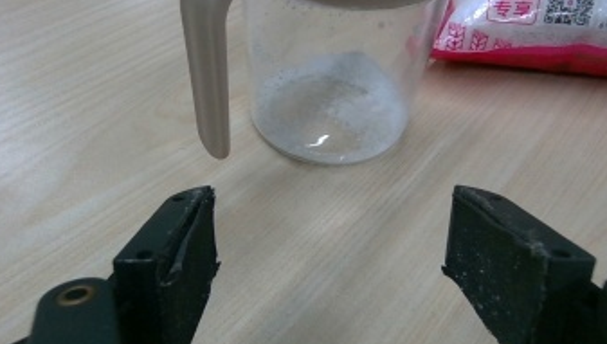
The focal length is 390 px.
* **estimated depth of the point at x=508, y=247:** 7.5 centimetres
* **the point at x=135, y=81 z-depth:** 21.2 centimetres
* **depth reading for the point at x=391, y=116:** 16.5 centimetres
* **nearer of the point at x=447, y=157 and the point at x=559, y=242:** The point at x=559, y=242
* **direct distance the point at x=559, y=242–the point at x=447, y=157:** 12.1 centimetres
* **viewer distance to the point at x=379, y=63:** 13.9 centimetres
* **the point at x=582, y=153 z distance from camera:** 19.3 centimetres
